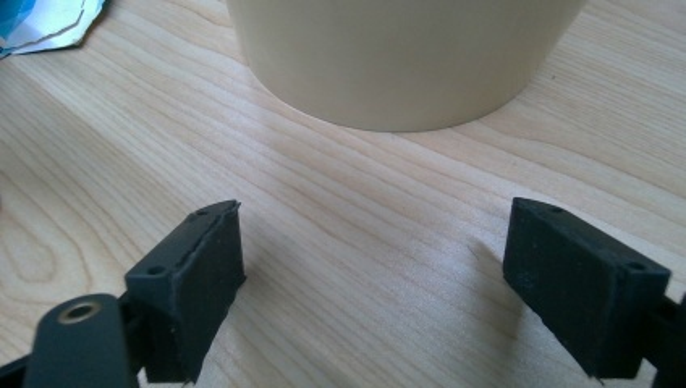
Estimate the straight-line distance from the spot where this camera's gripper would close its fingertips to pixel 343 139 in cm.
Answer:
3.1

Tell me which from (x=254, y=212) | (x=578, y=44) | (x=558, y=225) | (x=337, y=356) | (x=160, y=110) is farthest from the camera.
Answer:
(x=578, y=44)

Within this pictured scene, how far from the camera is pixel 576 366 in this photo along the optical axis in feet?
0.300

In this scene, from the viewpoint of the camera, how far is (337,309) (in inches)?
3.88

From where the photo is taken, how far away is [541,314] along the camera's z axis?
3.01 inches

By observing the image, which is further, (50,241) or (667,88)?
(667,88)

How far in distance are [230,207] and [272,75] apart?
0.217 ft

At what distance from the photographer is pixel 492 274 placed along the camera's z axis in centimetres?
10.4

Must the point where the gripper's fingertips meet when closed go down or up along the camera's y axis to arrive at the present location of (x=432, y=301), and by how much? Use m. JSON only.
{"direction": "down", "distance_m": 0.024}

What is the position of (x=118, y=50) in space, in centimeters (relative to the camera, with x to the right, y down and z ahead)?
(-9.7, -6.2, 15.2)

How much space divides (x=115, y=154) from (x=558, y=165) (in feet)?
0.515

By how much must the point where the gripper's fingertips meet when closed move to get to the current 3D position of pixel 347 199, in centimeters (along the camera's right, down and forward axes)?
(-0.7, -0.5, 0.3)

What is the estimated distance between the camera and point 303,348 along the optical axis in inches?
3.68

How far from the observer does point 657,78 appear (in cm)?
14.5

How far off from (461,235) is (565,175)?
0.046 metres

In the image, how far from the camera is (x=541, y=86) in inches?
5.59

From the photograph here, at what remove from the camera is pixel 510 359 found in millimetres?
92

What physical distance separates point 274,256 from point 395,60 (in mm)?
67

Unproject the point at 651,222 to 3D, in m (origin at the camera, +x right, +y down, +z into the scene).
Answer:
(0.099, 0.009, 0.112)

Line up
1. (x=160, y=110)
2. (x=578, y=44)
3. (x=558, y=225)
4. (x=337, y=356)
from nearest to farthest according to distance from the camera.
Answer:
(x=558, y=225) → (x=337, y=356) → (x=160, y=110) → (x=578, y=44)

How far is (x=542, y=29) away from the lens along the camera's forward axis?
0.103 m

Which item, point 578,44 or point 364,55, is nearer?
point 364,55

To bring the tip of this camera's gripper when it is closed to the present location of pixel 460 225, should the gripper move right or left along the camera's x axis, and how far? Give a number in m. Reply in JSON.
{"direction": "right", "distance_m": 0.029}

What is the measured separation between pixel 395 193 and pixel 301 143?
0.038m

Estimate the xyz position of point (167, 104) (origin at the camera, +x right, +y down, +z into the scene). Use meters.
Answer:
(-0.068, -0.035, 0.136)

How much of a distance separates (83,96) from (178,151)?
0.169 feet

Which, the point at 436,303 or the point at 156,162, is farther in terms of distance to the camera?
the point at 156,162
